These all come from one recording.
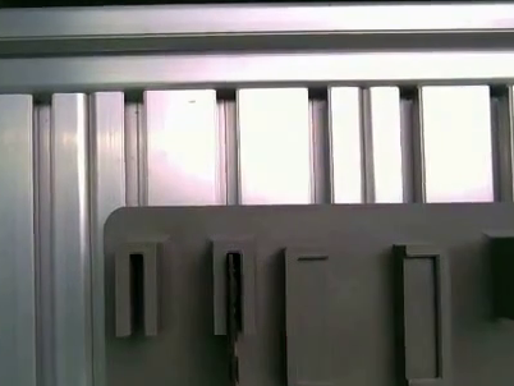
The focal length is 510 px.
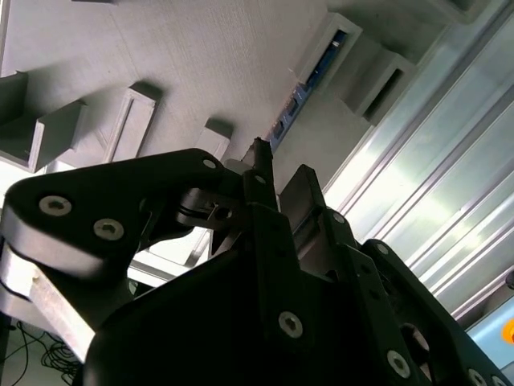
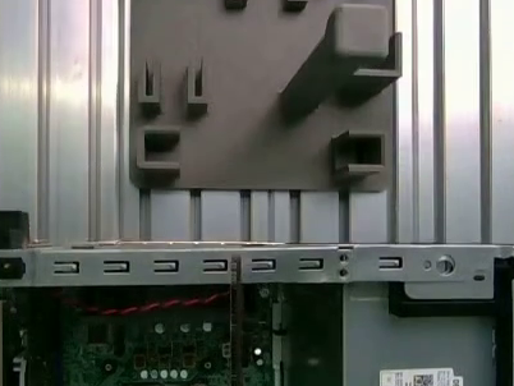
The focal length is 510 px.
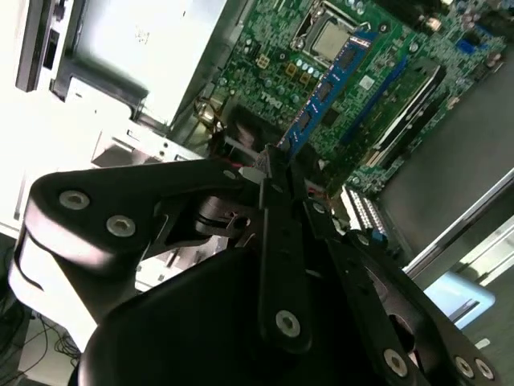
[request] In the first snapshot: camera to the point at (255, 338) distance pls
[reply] 205 mm
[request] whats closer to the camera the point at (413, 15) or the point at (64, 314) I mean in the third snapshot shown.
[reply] the point at (64, 314)
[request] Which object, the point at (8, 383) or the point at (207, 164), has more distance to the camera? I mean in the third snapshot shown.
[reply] the point at (207, 164)
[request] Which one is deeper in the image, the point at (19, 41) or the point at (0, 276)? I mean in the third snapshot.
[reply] the point at (19, 41)
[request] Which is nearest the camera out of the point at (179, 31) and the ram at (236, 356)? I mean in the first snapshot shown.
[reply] the ram at (236, 356)
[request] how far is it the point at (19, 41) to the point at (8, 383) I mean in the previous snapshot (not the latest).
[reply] 257 mm
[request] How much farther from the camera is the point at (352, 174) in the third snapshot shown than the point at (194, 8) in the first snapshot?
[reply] 167 mm
